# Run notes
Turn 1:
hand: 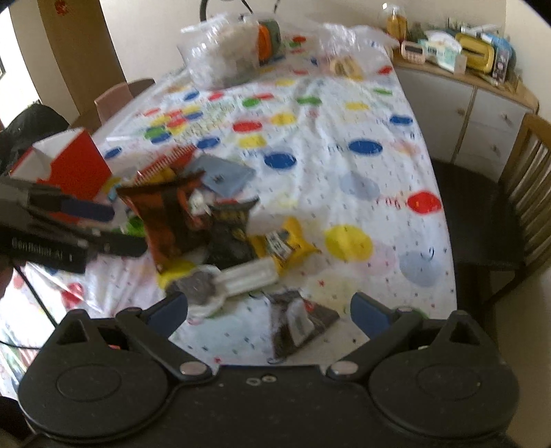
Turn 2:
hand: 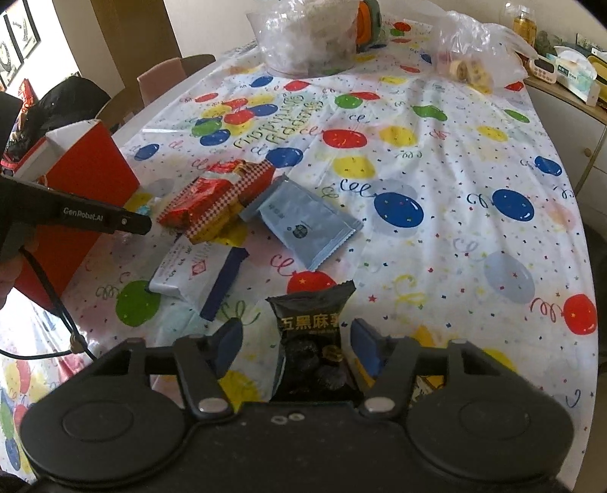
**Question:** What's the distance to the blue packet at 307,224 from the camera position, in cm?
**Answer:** Approx. 20.6 cm

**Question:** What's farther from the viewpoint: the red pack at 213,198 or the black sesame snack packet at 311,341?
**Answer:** The red pack

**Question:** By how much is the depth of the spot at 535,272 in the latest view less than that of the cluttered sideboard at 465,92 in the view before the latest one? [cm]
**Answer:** 32.8 cm

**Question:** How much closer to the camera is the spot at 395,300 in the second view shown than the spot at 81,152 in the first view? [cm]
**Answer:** 12.5 cm

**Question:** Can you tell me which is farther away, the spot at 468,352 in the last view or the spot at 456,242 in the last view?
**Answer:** The spot at 456,242 in the last view

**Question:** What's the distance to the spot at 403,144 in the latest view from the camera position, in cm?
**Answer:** Approx. 26.5 cm

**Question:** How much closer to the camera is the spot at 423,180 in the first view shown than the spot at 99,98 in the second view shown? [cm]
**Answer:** 98.9 cm

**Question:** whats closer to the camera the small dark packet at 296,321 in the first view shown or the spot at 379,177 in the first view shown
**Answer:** The small dark packet at 296,321 in the first view shown

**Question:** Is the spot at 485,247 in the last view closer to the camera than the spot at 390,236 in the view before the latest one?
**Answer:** Yes

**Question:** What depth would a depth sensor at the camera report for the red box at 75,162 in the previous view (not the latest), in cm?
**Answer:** Approx. 29.4 cm

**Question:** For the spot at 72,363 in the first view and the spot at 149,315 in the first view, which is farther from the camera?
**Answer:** The spot at 149,315 in the first view

